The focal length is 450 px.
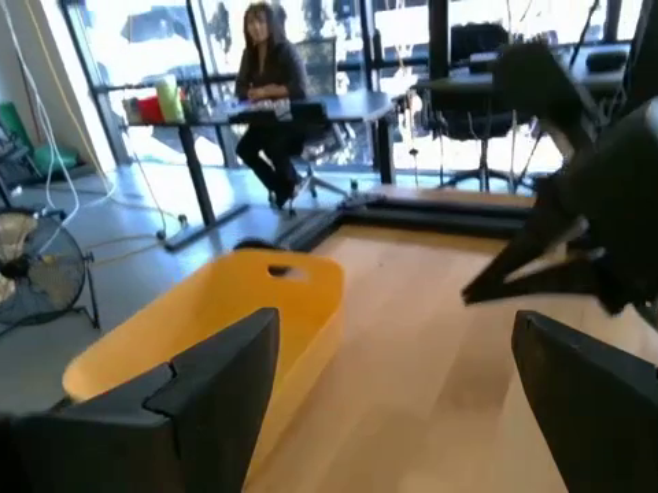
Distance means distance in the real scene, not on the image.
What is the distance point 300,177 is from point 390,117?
104.7 centimetres

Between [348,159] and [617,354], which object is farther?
[348,159]

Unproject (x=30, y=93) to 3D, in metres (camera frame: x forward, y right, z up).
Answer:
(4.139, -2.688, 1.380)

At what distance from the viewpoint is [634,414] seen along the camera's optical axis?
0.064 metres

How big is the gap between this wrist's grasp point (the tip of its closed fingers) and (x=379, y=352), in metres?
0.308

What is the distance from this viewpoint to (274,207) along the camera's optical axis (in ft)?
10.682

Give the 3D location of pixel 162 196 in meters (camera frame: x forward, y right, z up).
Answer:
(3.740, -1.369, 0.412)

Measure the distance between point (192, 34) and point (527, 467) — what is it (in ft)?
13.938

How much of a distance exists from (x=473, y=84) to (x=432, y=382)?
0.716 meters

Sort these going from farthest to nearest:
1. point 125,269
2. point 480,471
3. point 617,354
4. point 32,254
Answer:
point 125,269 > point 32,254 > point 480,471 > point 617,354

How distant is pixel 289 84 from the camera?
265.8 cm

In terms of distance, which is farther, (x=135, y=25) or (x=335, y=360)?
(x=135, y=25)

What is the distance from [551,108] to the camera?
0.201 meters

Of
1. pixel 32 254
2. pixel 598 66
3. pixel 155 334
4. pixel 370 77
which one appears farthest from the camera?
pixel 370 77

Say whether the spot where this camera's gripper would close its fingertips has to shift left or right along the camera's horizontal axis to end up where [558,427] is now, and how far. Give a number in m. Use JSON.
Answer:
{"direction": "right", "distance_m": 0.029}

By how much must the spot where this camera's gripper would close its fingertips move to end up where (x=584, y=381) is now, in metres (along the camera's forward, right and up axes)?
(-0.034, 0.029, -0.004)

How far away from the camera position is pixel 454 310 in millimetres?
447

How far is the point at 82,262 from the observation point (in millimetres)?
2131

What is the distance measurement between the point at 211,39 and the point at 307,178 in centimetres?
167.5

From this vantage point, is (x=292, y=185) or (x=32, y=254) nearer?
(x=32, y=254)

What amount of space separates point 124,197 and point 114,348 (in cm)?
394.2

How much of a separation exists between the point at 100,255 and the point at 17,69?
2.403 meters

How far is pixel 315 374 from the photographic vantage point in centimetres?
36.7

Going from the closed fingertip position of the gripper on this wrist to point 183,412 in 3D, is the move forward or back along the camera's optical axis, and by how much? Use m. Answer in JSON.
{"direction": "back", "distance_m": 0.047}

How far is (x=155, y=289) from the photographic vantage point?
238.0cm

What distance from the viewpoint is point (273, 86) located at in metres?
2.590

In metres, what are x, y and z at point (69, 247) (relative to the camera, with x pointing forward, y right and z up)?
(2.139, -1.216, -0.004)
